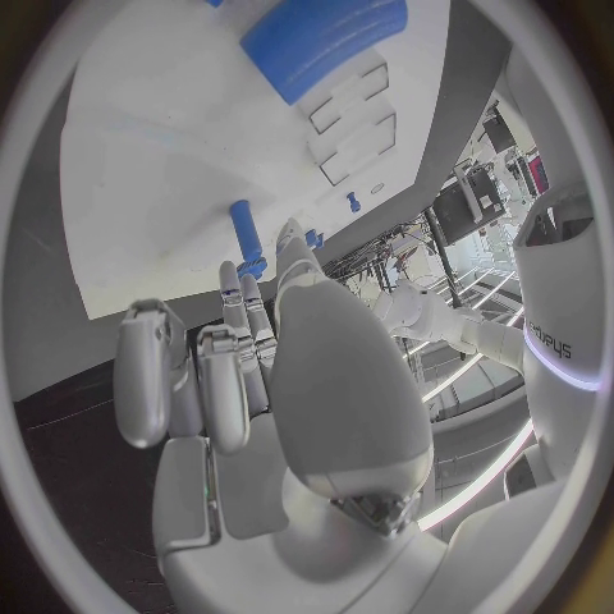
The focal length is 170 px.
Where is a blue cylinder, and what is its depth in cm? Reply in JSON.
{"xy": [246, 230], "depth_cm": 12.2}
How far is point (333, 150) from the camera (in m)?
0.11
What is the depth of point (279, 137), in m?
0.10
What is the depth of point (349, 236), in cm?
44.5
